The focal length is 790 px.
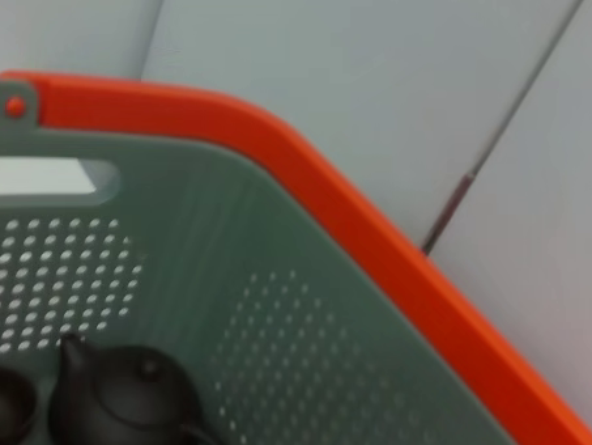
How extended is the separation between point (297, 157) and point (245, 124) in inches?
1.34

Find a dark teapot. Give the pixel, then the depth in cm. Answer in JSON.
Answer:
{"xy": [130, 416], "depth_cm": 40.7}

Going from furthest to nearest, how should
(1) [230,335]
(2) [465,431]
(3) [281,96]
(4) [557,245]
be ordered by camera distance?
(3) [281,96]
(1) [230,335]
(4) [557,245]
(2) [465,431]

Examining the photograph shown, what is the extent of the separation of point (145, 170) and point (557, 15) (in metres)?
0.213

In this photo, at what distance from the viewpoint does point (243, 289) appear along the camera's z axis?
16.90 inches

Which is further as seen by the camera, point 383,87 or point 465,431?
point 383,87

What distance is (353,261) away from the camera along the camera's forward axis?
0.363 metres

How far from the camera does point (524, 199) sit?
1.274 feet

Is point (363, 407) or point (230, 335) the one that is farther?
point (230, 335)

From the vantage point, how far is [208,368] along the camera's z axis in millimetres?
461

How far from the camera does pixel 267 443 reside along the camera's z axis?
0.423m

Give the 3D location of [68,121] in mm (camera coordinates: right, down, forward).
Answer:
(-103, -46, 355)

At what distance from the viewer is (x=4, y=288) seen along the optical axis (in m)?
0.398

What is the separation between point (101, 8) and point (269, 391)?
40.2cm

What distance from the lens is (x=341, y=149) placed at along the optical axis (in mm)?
520

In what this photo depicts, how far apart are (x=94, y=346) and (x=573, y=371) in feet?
0.840

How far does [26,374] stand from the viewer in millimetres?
442

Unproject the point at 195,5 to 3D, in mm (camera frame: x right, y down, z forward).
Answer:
(-84, -180, 652)
